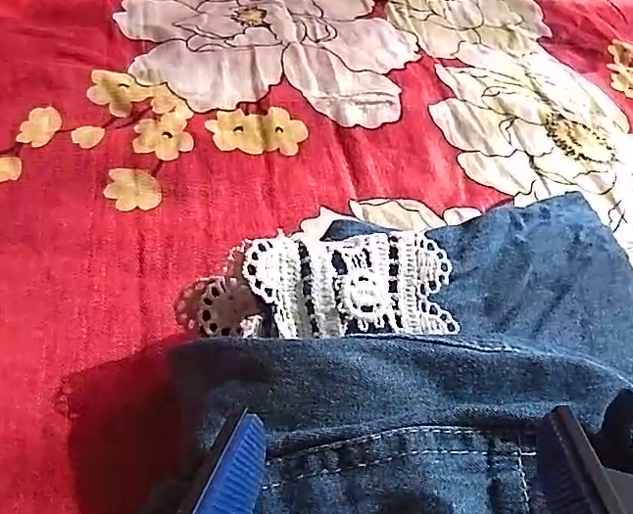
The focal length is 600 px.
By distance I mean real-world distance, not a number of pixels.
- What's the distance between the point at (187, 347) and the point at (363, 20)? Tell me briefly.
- About 248 mm, straight-line.
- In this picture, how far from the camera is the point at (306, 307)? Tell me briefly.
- Around 155 mm.
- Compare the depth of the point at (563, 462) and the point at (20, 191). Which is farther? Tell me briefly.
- the point at (20, 191)
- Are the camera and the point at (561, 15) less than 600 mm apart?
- Yes.
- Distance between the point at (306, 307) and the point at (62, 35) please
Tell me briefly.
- About 212 mm.
